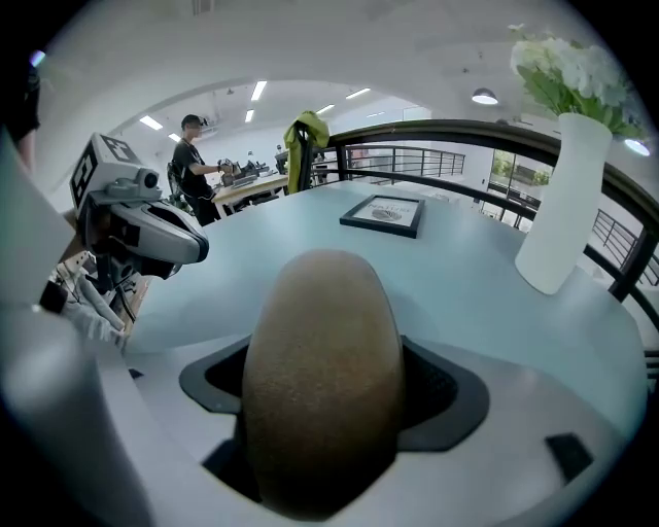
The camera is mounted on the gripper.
**Let me know the depth of the spot at pixel (373, 299). Roughly is fine.**
8 cm.

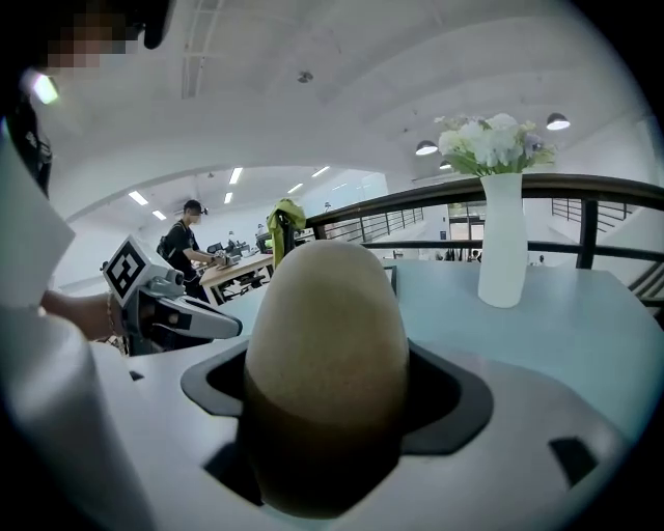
**Let me know the depth of the spot at pixel (267, 246). Roughly is fine.**
238 cm.

